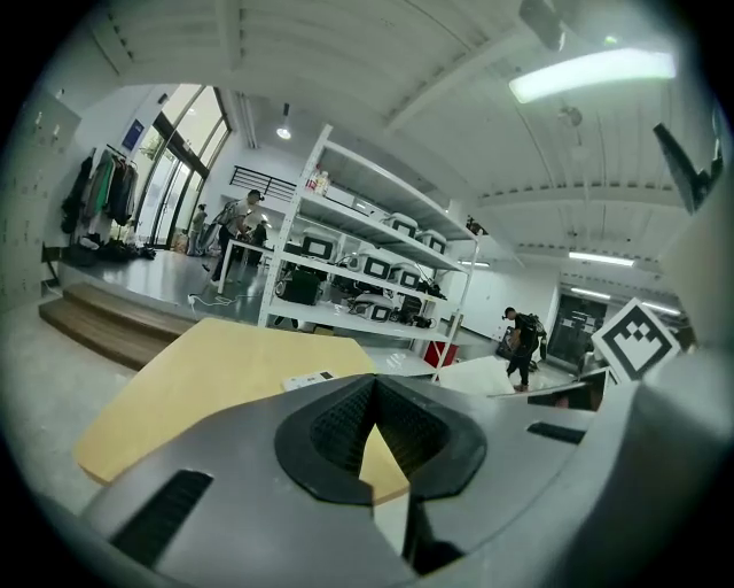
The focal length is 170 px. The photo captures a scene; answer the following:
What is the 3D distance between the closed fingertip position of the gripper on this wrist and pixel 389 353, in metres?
2.128

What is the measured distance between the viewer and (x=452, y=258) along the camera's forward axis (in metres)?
2.239

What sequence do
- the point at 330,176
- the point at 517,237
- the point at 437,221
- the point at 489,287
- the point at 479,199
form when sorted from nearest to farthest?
1. the point at 330,176
2. the point at 437,221
3. the point at 479,199
4. the point at 517,237
5. the point at 489,287

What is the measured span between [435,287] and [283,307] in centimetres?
156.8

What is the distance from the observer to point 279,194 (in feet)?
18.777

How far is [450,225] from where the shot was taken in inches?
68.03

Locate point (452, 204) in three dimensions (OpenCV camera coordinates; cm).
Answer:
(124.7, -133.1, 236.2)

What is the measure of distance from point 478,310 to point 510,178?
432.7cm

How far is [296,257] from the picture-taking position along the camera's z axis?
1.036m

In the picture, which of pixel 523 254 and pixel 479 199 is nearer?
pixel 479 199

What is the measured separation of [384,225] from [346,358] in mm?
1024

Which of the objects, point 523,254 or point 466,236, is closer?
point 466,236

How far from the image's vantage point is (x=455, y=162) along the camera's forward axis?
6.225 ft

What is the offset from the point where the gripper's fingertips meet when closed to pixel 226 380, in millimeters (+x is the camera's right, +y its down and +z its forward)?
(-311, 134, 167)

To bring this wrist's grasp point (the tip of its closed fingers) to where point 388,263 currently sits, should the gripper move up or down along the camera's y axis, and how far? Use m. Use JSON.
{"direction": "up", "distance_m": 0.292}

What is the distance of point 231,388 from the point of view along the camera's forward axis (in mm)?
263

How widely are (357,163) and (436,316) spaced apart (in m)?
2.017

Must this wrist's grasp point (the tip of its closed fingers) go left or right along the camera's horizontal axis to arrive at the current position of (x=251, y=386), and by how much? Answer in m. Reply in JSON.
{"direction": "left", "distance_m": 0.258}

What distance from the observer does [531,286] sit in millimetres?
3886

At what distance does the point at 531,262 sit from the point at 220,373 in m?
6.233

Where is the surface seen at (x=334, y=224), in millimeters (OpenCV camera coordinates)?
(-360, -655, 1610)

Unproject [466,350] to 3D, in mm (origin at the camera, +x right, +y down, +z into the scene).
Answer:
(2079, 1302, 3413)

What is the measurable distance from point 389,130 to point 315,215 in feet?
4.358

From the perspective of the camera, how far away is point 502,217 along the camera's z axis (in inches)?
104.75

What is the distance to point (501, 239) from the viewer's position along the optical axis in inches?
118.79

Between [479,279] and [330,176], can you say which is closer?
[330,176]

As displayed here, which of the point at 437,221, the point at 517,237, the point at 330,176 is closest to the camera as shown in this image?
the point at 330,176
